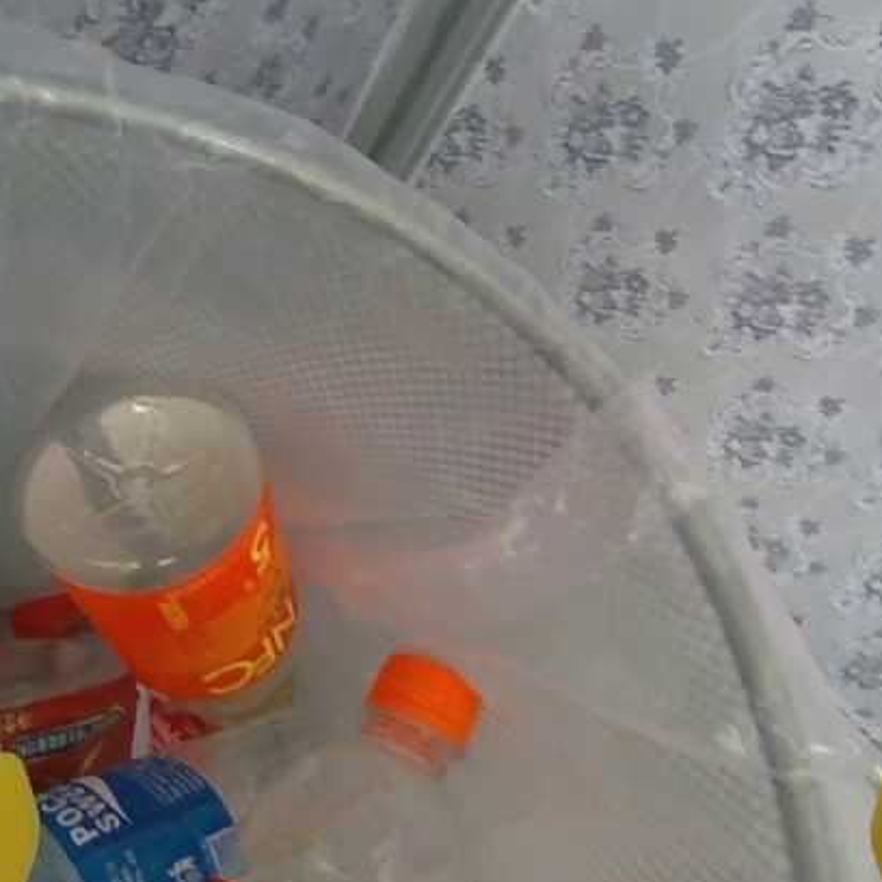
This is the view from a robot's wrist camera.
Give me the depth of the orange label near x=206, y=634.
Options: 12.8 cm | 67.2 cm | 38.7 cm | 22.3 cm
22.3 cm

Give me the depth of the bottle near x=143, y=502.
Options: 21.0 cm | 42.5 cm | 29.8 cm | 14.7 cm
21.0 cm

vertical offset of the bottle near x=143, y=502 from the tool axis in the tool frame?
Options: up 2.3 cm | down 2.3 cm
down 2.3 cm

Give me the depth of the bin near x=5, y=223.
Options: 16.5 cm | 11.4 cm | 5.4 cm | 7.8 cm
16.5 cm

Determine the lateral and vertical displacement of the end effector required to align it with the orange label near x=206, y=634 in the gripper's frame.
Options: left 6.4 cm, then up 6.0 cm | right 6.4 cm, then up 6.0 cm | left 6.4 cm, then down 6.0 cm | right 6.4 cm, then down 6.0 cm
left 6.4 cm, then down 6.0 cm

